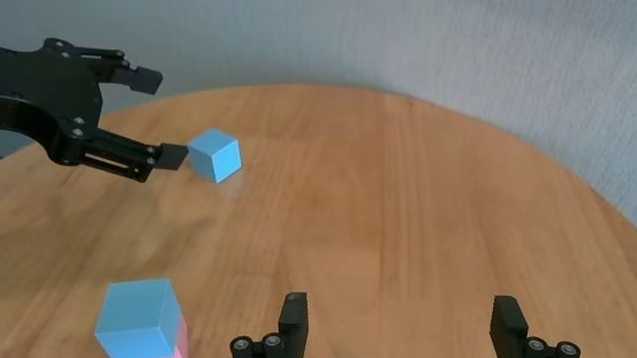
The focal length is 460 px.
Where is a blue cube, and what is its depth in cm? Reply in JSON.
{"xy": [213, 151], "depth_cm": 37.6}
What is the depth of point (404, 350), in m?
0.29
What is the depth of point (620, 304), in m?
0.32
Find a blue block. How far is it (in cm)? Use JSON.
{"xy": [136, 329], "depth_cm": 22.0}
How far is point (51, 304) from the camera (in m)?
0.29
